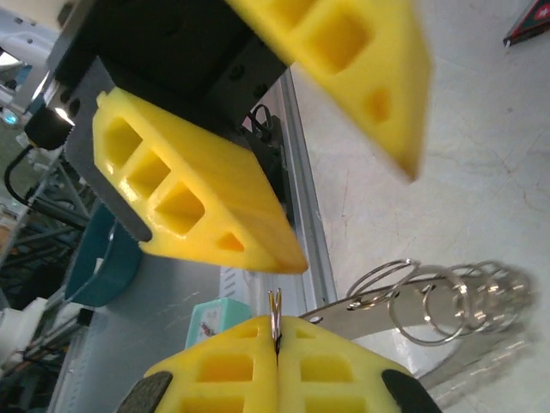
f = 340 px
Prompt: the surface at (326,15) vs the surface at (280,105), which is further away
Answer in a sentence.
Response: Ranking the surface at (326,15) and the surface at (280,105) by depth, the farther comes out as the surface at (280,105).

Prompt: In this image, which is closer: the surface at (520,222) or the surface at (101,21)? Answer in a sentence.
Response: In this photo, of the surface at (520,222) and the surface at (101,21), the one closer to the camera is the surface at (101,21).

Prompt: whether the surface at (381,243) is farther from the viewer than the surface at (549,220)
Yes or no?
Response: Yes

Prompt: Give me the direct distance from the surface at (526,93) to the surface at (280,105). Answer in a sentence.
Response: A straight line from the surface at (526,93) to the surface at (280,105) would be 31.8 cm long.

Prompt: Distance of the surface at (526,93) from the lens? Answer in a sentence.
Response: From the lens, the surface at (526,93) is about 24.4 cm away.

